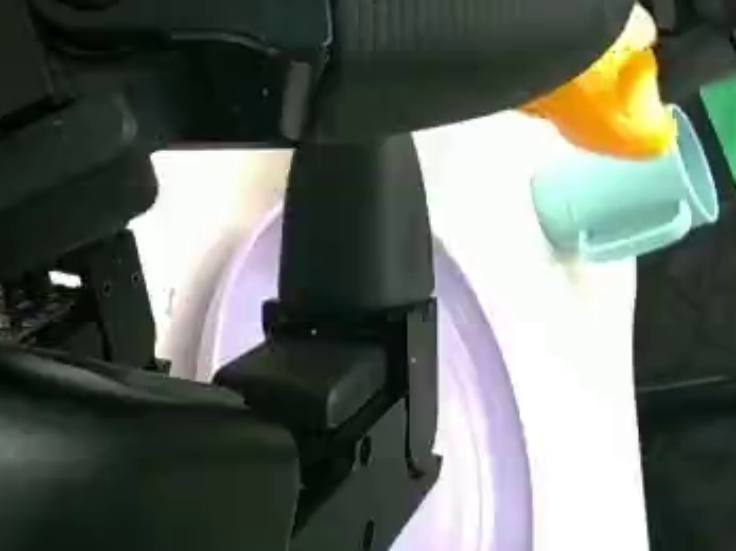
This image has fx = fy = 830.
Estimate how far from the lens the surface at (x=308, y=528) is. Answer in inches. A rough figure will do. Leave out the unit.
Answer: 4
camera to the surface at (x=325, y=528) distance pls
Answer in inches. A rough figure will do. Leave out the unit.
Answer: 4
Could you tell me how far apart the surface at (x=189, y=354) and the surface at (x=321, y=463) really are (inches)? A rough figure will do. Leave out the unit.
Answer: 7
